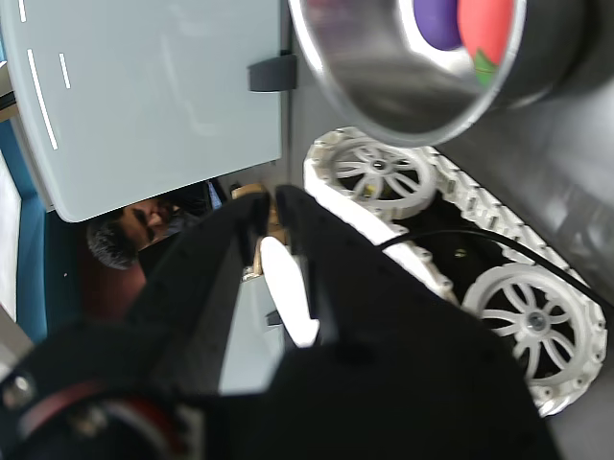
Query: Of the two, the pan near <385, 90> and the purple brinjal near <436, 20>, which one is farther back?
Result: The pan
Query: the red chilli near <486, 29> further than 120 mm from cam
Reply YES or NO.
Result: YES
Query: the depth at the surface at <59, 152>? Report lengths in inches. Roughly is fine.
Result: 19 in
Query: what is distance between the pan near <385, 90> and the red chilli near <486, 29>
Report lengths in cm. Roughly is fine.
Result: 10 cm
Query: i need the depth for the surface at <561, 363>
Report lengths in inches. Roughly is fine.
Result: 8 in
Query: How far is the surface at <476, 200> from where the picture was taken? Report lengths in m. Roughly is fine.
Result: 0.31 m
